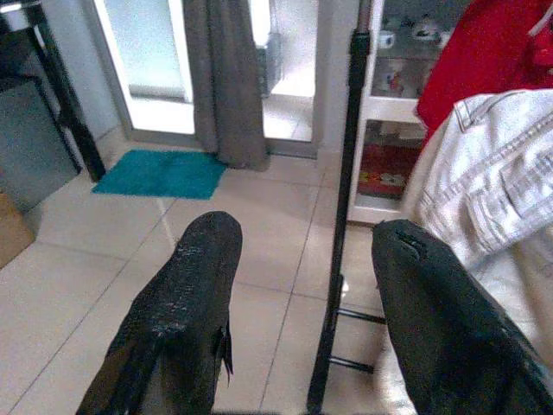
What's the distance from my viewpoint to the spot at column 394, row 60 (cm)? Close to 92.1 cm.
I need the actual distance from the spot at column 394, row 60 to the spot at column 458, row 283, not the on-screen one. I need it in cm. approx 98.4 cm
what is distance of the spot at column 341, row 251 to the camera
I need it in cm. The depth is 73.8 cm.
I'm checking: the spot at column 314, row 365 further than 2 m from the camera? no
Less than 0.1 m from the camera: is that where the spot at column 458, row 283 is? yes
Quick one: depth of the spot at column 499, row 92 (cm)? I'd estimate 49.1 cm.
